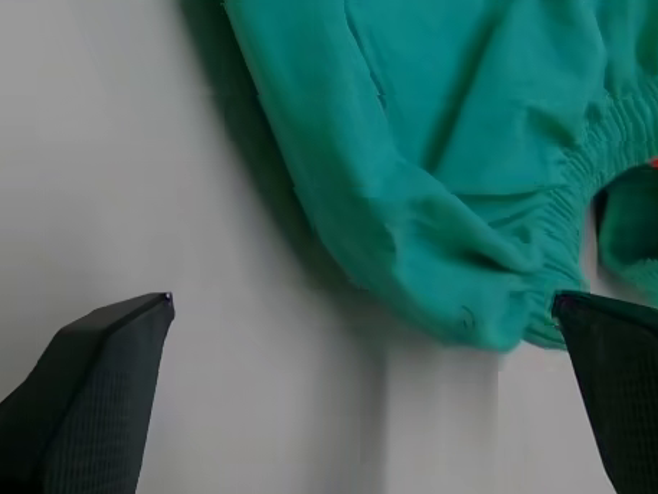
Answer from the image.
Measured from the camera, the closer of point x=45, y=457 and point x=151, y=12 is point x=45, y=457.
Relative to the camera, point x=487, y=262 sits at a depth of fourteen centimetres.
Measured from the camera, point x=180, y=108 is eleven centimetres away.
